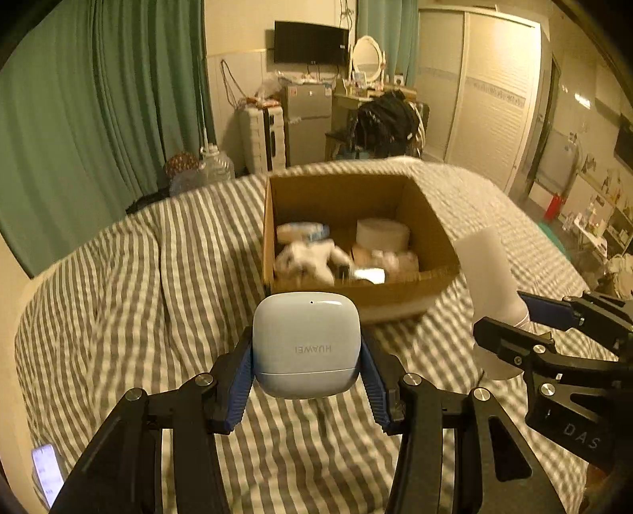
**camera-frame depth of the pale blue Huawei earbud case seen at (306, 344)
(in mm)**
92mm

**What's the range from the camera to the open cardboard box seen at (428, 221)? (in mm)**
308mm

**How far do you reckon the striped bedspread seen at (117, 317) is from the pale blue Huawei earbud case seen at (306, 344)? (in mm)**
252mm

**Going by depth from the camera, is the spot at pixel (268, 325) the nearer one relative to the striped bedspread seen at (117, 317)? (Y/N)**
Y

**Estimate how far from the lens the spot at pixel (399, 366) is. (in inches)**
3.3in

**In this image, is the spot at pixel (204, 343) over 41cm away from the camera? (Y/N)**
N

